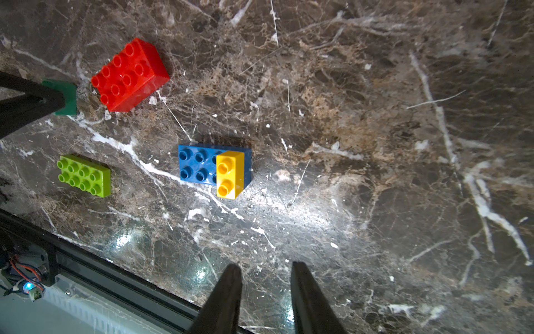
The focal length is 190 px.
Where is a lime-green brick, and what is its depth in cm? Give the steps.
Position in the image: (82, 174)
Endpoints: (57, 165), (110, 185)
Size in the image = √((110 − 57)² + (185 − 165)²) = 57 px
Actual size ≈ 6.6 cm
Depth = focal length × actual size / size in the image = 190 × 6.6 / 57 = 22.0 cm
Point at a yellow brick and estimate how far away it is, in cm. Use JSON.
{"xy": [230, 160], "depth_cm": 13.9}
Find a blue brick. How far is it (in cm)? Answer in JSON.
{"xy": [197, 157], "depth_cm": 16.5}
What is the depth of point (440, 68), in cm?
12.9
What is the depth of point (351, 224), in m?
0.168
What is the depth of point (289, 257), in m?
0.191
